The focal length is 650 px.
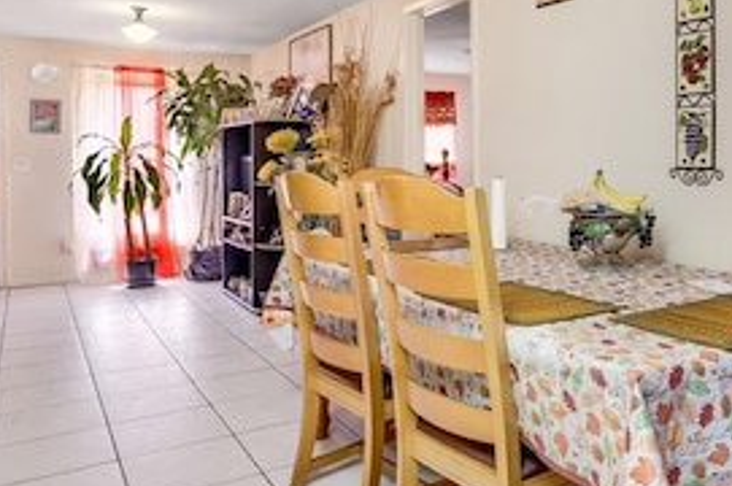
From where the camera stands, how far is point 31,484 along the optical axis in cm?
264

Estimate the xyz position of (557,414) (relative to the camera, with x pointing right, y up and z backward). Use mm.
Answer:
(387, -329, -1264)

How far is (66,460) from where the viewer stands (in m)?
2.83

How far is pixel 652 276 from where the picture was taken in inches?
75.0

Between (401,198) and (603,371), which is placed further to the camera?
(401,198)

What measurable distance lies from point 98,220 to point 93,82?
1307mm

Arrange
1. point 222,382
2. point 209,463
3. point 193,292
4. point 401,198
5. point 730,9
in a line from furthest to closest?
point 193,292 → point 222,382 → point 209,463 → point 730,9 → point 401,198

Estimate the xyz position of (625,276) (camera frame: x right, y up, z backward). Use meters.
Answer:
(0.82, -0.10, -1.92)

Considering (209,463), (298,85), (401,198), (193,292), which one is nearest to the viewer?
(401,198)

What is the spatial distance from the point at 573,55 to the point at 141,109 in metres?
5.14

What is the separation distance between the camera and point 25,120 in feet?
21.5

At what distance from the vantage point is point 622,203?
211cm

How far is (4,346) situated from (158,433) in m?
2.08

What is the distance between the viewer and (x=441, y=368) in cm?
161

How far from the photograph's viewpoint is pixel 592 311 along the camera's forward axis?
4.87ft

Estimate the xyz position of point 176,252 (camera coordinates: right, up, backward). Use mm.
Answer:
(-1762, -32, -6996)

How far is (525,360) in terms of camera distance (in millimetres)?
1317

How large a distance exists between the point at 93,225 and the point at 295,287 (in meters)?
5.03

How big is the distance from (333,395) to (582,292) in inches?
35.7

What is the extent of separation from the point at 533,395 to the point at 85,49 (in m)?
6.44

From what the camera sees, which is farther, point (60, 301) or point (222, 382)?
point (60, 301)

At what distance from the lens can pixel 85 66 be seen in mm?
6601

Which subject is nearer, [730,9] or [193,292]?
[730,9]
